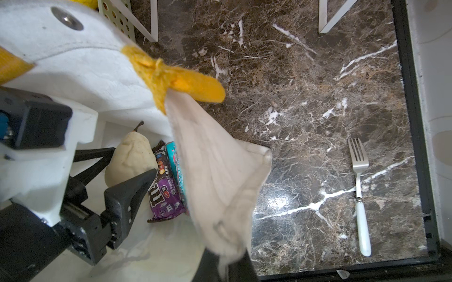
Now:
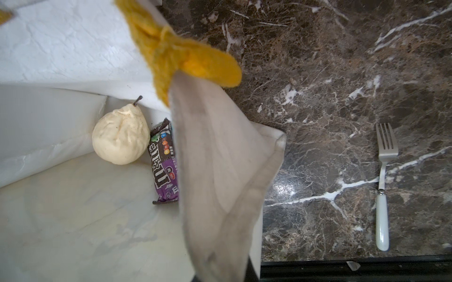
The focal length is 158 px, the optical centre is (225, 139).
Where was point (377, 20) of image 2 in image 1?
[339, 53]
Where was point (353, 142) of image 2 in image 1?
[330, 156]
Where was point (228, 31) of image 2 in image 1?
[216, 63]
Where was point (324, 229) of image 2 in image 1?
[312, 238]
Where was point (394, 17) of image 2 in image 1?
[352, 51]
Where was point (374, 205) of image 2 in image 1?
[355, 213]
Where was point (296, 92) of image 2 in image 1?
[278, 113]
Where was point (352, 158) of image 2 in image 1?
[331, 170]
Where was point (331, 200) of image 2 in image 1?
[316, 210]
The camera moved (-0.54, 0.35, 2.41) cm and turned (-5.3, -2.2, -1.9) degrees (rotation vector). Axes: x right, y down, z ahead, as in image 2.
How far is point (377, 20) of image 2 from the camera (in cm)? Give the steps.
Match in image 1: (339, 53)
Lens distortion: small, but non-square pixels can throw off triangulation
Depth ≈ 21.3 cm
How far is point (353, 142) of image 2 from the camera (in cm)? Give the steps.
Match in image 1: (330, 156)
Lens distortion: small
With the camera's turn undone = (330, 156) rotated by (5.3, 2.2, 1.9) degrees = (338, 145)
Shift in x = 338 - 353 = -15 px
Pixels from centre = 338 - 225 = 113 px
Depth = (focal length × move right - pixels from centre × move ahead) / shift = (158 × (-0.54) - 113 × 2.41) / (-15) = (-85.32 - 272.33) / (-15) = -357.65 / (-15) = 23.8 cm
